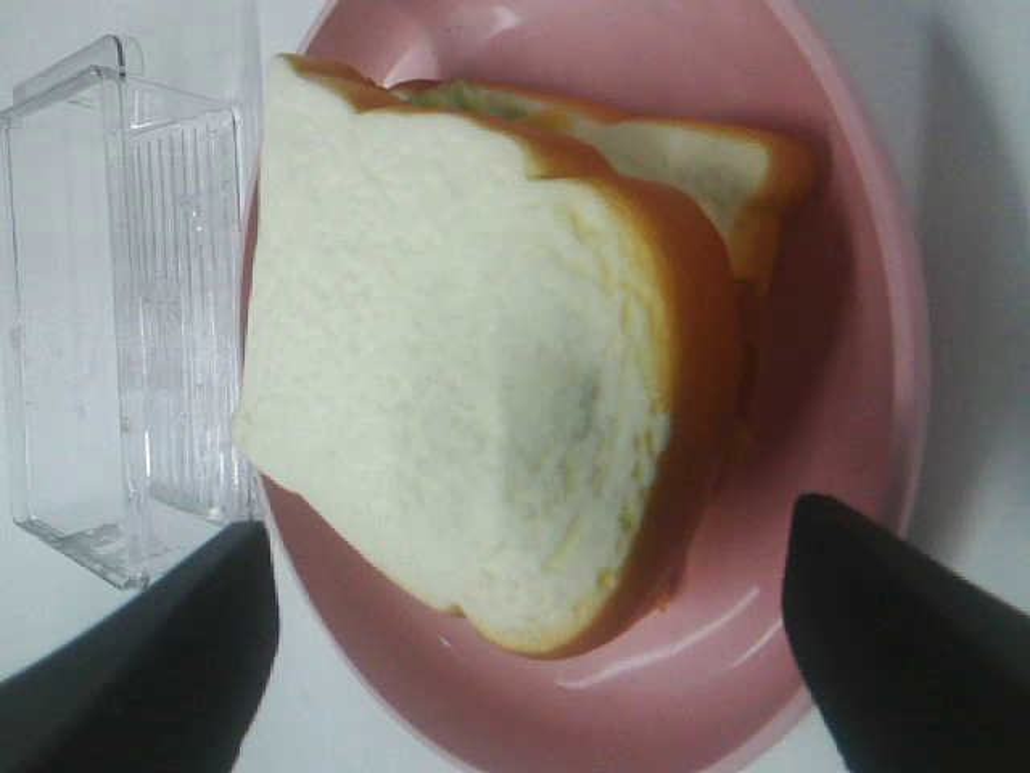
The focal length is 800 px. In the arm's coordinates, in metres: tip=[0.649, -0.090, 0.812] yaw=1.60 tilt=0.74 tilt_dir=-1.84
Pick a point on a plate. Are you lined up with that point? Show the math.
Plate: pixel (696, 688)
Going straight down, the gripper lands at: (605, 522)
Offset right in the image ≈ -0.004 m
Offset up in the image ≈ -0.052 m
Image right, in the arm's axes = (cos(yaw), sin(yaw)) = (cos(1.60), sin(1.60)) = (-0.029, 1.000)
Image up, in the arm's axes = (-sin(yaw), cos(yaw)) = (-1.000, -0.029)
Move = offset right × image right + offset up × image up = -0.004 × (-0.029, 1.000) + (-0.052) × (-1.000, -0.029) = (0.052, -0.002) m
Goal = tip + move = (0.649, -0.090) + (0.052, -0.002) = (0.701, -0.092) m
Distance to move = √(0.052² + (-0.002)²) = 0.052 m
Lined up (within 0.02 m)? 0.052 ≥ 0.02, so no
